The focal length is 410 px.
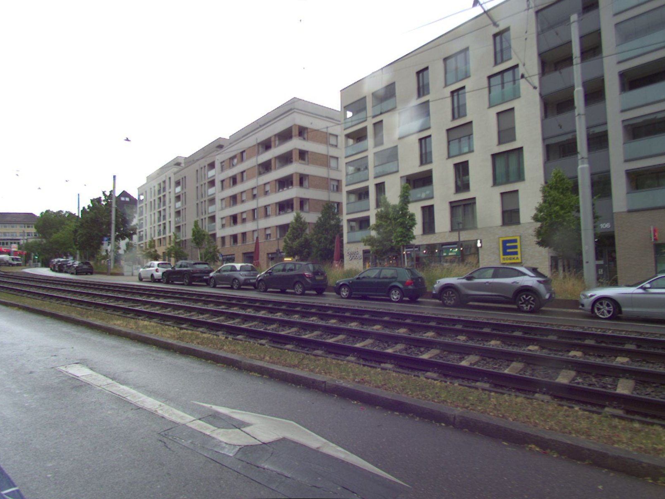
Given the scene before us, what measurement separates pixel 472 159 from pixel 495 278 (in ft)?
63.8

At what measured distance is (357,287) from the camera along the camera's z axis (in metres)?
18.0

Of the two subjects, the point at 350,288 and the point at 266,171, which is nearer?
the point at 350,288

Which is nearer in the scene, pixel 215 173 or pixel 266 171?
pixel 266 171

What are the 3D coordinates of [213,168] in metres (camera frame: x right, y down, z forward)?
(-20.15, -13.24, 68.61)

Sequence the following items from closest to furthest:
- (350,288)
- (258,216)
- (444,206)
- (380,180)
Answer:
(350,288) → (444,206) → (380,180) → (258,216)

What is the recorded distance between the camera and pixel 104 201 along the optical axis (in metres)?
45.9

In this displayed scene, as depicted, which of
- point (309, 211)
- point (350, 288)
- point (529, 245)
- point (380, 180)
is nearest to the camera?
point (350, 288)

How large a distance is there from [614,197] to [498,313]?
52.5 feet

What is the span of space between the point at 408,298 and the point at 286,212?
3829 centimetres

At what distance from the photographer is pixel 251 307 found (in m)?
14.7

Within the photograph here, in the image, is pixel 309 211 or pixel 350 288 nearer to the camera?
pixel 350 288

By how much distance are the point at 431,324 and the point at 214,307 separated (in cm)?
718

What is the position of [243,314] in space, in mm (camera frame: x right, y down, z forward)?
(-2595, 1824, 11942)

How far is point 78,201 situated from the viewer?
213 ft

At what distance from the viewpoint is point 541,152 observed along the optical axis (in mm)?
28547

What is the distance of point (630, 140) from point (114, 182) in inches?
1830

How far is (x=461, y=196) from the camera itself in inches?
1287

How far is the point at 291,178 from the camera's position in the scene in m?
51.3

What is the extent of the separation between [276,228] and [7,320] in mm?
42416

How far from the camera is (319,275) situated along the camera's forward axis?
65.7 feet

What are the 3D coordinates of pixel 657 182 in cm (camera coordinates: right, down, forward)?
(1914, -384, 2585)

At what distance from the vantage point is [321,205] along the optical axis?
51.5 meters
